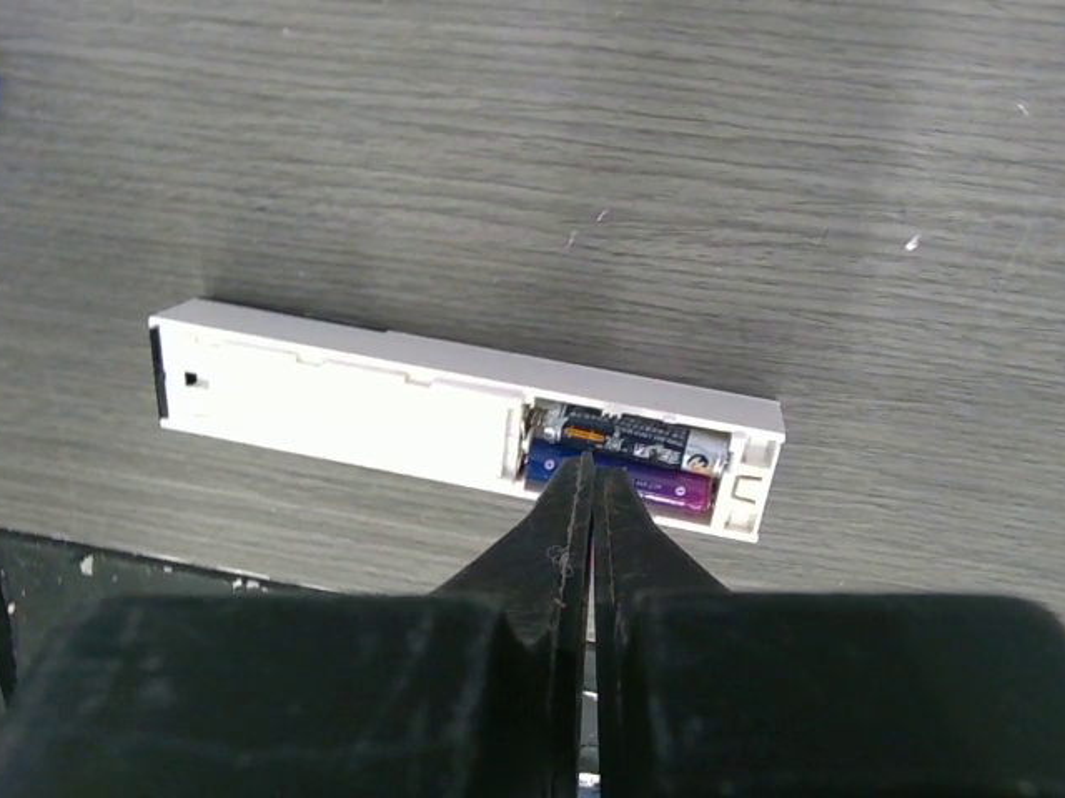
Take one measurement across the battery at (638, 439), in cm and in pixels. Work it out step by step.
Physical size ~ 4.5 cm
Edges: (534, 418), (726, 457)
Size in the image = sqrt((726 - 534)**2 + (457 - 418)**2) = 196 px
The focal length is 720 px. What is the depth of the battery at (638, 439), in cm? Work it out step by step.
Depth = focal length * physical size / size in the image = 720 * 4.5 / 196 = 16.5 cm
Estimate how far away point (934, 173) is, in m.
0.15
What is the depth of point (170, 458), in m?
0.21
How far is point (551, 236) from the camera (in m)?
0.17
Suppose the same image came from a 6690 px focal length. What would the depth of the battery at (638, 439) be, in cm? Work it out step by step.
Depth = focal length * physical size / size in the image = 6690 * 4.5 / 196 = 153.6 cm
